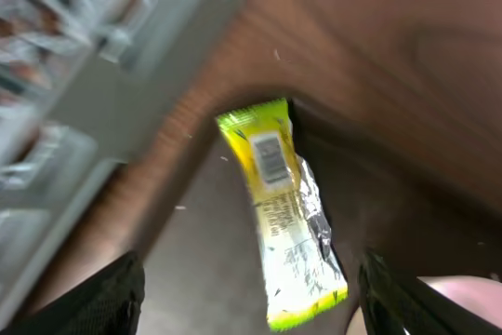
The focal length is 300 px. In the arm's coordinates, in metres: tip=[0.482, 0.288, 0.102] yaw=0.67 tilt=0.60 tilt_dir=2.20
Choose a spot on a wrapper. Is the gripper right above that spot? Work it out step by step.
Wrapper: pixel (304, 278)
Spot straight below the gripper: (240, 247)
Gap right in the image ≈ 0.041 m
Gap up in the image ≈ -0.018 m
Image right, in the arm's axes = (cos(yaw), sin(yaw)) = (cos(0.67), sin(0.67)) = (0.784, 0.621)
Image up, in the arm's axes = (-sin(yaw), cos(yaw)) = (-0.621, 0.784)
Move = gap right × image right + gap up × image up = 0.041 × (0.784, 0.621) + (-0.018) × (-0.621, 0.784) = (0.043, 0.011) m
New position = tip + move = (0.482, 0.288) + (0.043, 0.011) = (0.525, 0.299) m
Length of the move = √(0.043² + 0.011²) = 0.044 m
Lined up (within 0.02 m)? 0.044 ≥ 0.02, so no
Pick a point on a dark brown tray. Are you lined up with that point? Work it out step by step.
Dark brown tray: pixel (397, 212)
Spot straight below the gripper: (240, 247)
Gap right in the image ≈ 0.106 m
Gap up in the image ≈ 0.023 m
Image right, in the arm's axes = (cos(yaw), sin(yaw)) = (cos(0.67), sin(0.67)) = (0.784, 0.621)
Image up, in the arm's axes = (-sin(yaw), cos(yaw)) = (-0.621, 0.784)
Move = gap right × image right + gap up × image up = 0.106 × (0.784, 0.621) + 0.023 × (-0.621, 0.784) = (0.069, 0.084) m
New position = tip + move = (0.482, 0.288) + (0.069, 0.084) = (0.551, 0.372) m
Length of the move = √(0.069² + 0.084²) = 0.109 m
Lined up (within 0.02 m)? 0.109 ≥ 0.02, so no
